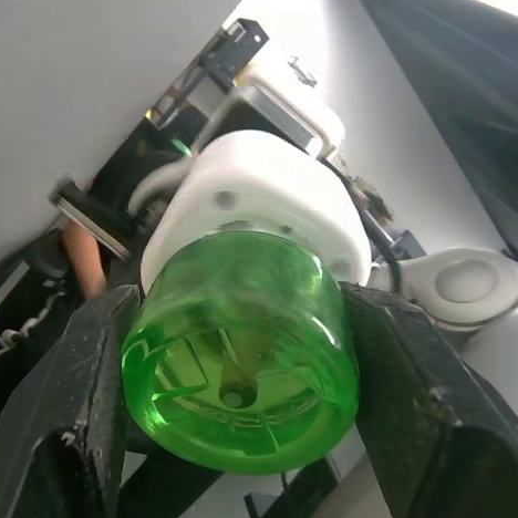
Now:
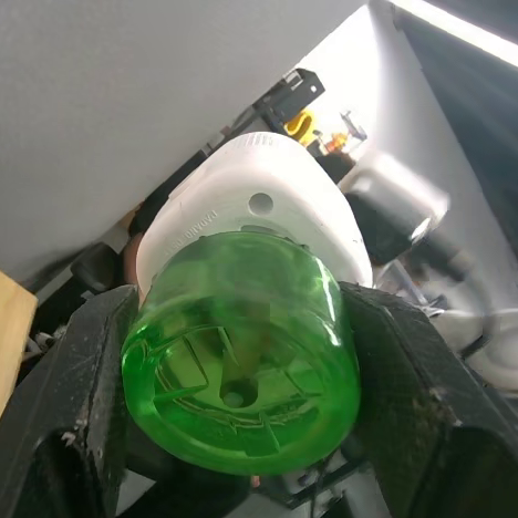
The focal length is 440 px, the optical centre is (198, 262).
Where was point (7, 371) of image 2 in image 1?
out of view
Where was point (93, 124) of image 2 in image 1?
[20, 107]
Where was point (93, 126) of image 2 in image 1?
[21, 109]
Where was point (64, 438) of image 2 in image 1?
on the gripper
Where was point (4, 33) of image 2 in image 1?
out of view
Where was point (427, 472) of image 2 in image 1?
on the gripper
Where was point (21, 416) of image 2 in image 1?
on the gripper
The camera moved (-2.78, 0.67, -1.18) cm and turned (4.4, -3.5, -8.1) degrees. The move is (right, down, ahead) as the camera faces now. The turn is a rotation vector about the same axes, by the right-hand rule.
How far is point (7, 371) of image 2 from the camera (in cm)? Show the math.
In image 1: out of view, so can't triangulate
Depth ≈ 45.2 cm
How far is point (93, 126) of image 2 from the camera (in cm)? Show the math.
In image 1: (21, 109)
Lens distortion: small
Without the rotation = (21, 109) rotated by (-4.4, 3.5, 8.1) degrees = (75, 128)
Parallax in x = 75 − 93 = -18 px
Pixels from centre = 75 − 198 = -123 px
Depth = (focal length × move right − pixels from centre × move ahead) / parallax = (440 × (-2.78) − (-123) × (-1.18)) / (-18) = (-1223.2 − 145.14) / (-18) = -1368.34 / (-18) = 76.0 cm
